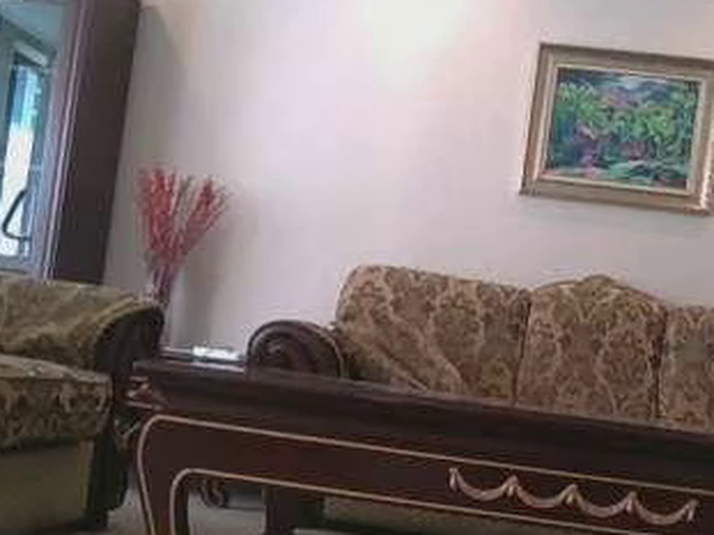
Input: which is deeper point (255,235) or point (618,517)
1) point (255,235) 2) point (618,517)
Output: 1
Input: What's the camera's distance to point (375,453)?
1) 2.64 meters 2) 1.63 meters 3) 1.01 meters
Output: 2
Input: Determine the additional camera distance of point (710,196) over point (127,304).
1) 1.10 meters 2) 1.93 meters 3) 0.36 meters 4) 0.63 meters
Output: 1
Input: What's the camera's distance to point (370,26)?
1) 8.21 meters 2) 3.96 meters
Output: 2
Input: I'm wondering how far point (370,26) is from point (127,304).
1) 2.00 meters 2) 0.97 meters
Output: 1
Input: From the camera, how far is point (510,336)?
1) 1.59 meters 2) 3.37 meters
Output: 2
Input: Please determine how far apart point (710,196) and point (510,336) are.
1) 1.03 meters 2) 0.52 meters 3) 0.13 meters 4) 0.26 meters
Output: 1
